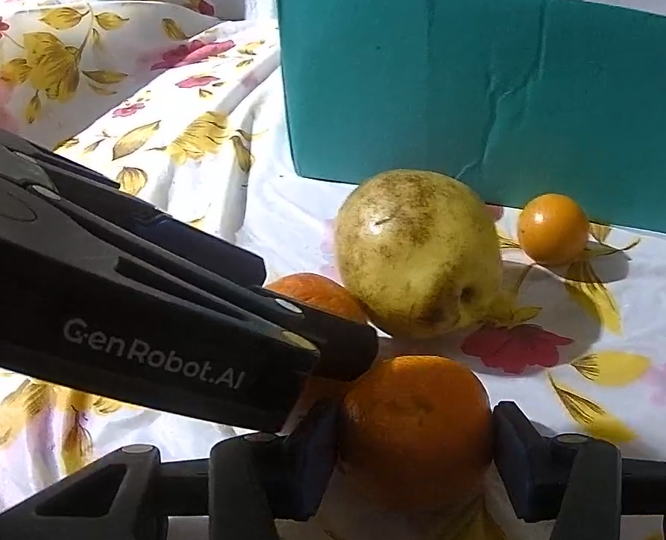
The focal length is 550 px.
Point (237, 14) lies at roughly 0.608 m from the camera.
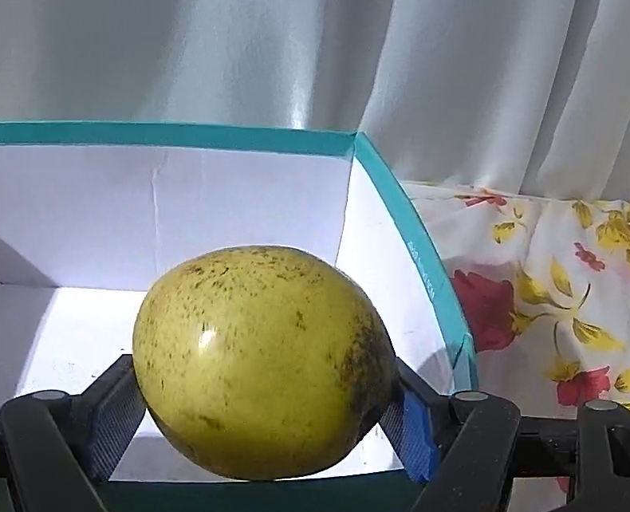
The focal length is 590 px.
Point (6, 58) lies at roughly 0.352 m from the camera.
